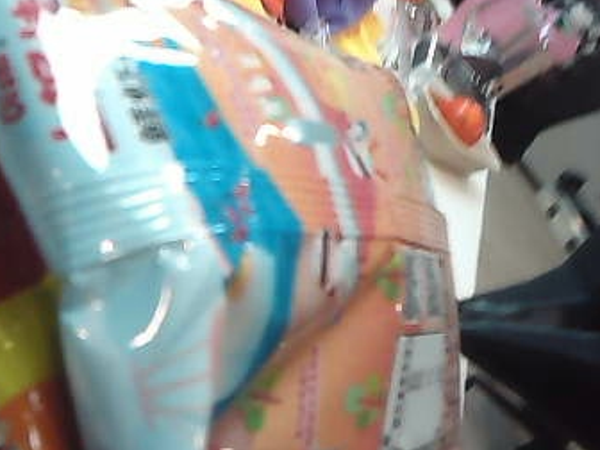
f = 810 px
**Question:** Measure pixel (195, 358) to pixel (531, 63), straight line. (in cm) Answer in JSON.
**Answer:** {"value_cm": 149.4}

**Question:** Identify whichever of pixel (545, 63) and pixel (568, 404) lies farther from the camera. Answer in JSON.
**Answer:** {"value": "pixel (545, 63)"}

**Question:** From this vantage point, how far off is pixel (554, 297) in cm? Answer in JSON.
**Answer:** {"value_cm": 31.3}

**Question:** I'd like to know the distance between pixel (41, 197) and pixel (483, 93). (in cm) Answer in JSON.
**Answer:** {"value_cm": 135.1}

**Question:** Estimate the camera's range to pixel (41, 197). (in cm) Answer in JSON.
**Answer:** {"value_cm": 7.0}

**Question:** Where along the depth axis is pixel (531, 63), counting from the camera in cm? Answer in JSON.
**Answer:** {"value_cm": 147.7}

